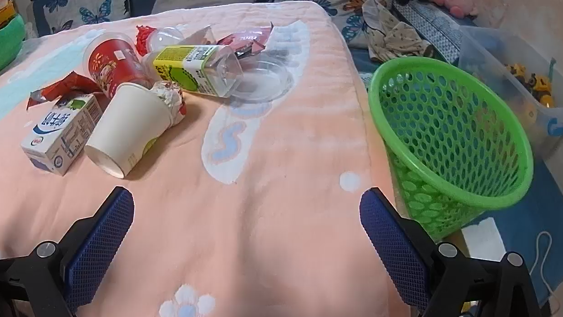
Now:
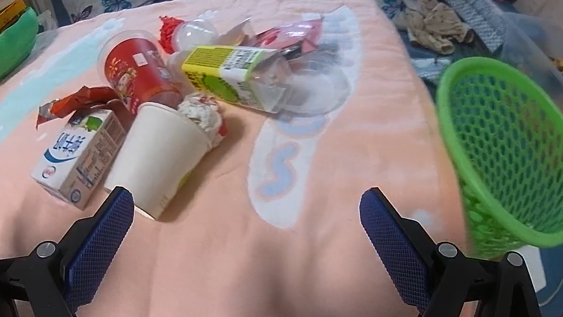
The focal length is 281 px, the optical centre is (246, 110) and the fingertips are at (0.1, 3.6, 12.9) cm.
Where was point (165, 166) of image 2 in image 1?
[135, 131]
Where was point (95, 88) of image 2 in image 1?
[81, 76]
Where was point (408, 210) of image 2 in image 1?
[338, 171]
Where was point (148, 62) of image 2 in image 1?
[126, 57]
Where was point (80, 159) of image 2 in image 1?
[65, 131]
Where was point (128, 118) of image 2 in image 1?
[106, 101]
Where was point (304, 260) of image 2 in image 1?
[244, 207]
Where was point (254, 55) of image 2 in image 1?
[209, 50]
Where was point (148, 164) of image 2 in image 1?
[121, 129]
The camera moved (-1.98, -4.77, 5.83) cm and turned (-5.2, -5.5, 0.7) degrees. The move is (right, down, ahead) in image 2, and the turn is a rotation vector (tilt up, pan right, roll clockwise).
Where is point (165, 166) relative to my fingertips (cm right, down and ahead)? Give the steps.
In image 1: (135, 131)
Lens distortion: small
Without the rotation = (135, 131) rotated by (5.2, 5.5, -0.7) degrees = (166, 106)
Parallax in y = 106 − 166 = -60 px
Pixels from centre = 106 − 110 = -4 px
Depth = (focal length × move down − pixels from centre × move ahead) ÷ parallax = (281 × (-4.77) − (-4) × 5.83) ÷ (-60) = (-1340.37 − (-23.32)) ÷ (-60) = -1317.05 ÷ (-60) = 22.0 cm
Right of the camera ≈ -6.7 cm
Down from the camera ≈ 4.6 cm
Offset = (right, down, depth) − fingertips = (-6.7, 4.6, 22.0) − (0.1, 3.6, 12.9) = (-6.8, 1.0, 9.1) cm
Between the fingers? no
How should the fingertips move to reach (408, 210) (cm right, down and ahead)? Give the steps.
In image 1: (338, 171)
Lens distortion: too large to triangulate
Depth ≈ 19.2 cm
Right of the camera ≈ 13.3 cm
Down from the camera ≈ 8.2 cm
Offset = (right, down, depth) − fingertips = (13.3, 8.2, 19.2) − (0.1, 3.6, 12.9) = (13.2, 4.6, 6.3) cm
Between the fingers? no
